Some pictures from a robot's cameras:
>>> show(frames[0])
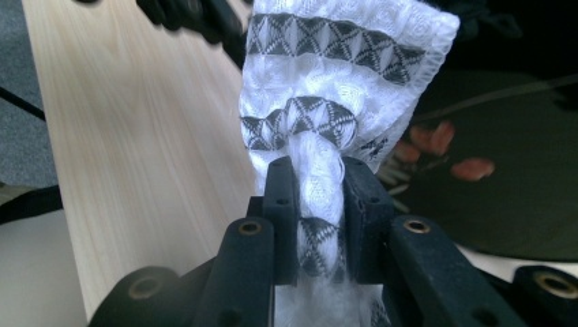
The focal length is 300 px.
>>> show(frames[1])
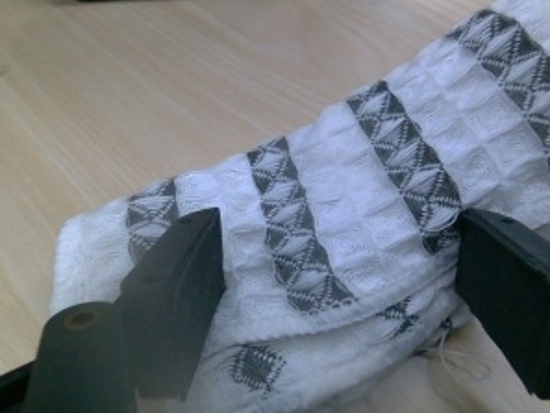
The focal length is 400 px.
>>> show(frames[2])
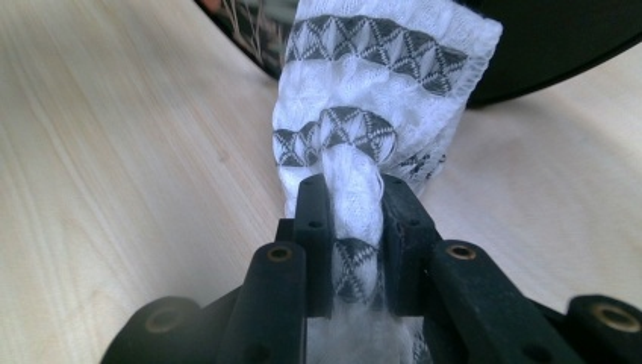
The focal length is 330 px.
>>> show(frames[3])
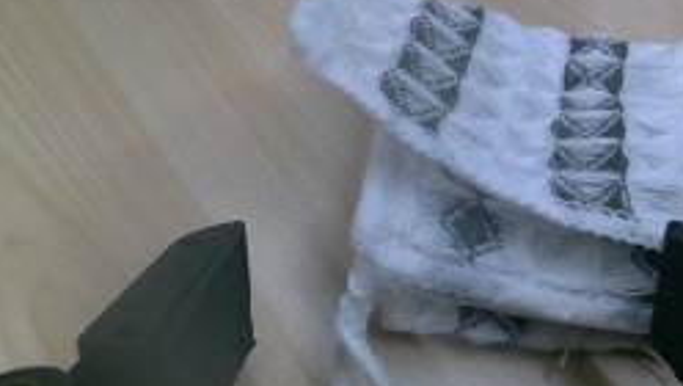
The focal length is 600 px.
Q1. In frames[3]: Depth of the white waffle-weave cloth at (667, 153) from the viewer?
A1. It's 10.8 cm away.

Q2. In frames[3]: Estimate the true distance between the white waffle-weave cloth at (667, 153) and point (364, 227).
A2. About 6.0 cm, straight-line.

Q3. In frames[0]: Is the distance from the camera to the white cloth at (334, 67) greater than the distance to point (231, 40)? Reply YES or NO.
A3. NO

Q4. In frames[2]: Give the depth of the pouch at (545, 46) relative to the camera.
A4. That's 12.1 cm.

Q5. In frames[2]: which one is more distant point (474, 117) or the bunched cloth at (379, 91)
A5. Point (474, 117) is the farther one.

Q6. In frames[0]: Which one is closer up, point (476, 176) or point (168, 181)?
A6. Point (476, 176), by the look of it.

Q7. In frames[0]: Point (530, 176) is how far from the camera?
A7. I'd estimate 14.3 cm.

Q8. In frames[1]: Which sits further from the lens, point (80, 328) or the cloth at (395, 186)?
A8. That's the cloth at (395, 186).

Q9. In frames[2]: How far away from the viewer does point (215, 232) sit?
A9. 14.9 cm or so.

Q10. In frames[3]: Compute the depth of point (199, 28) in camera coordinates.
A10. The depth is 16.3 cm.

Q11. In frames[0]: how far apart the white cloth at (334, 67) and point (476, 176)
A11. Around 11.1 cm.

